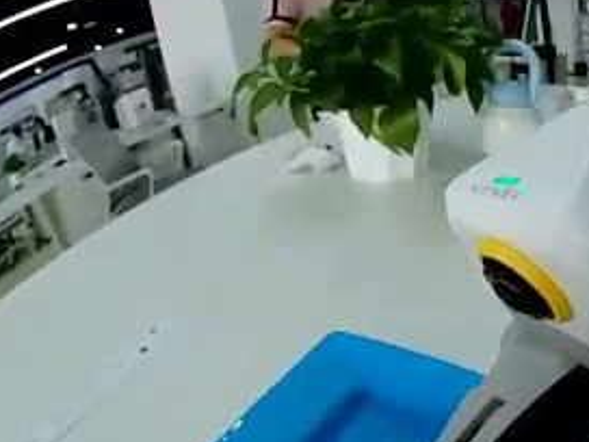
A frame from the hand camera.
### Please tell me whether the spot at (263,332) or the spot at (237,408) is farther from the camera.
The spot at (263,332)

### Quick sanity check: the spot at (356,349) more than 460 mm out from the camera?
No

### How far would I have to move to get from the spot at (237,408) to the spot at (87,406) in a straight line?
183 mm

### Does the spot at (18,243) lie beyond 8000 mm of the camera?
No

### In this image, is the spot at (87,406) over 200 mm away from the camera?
Yes

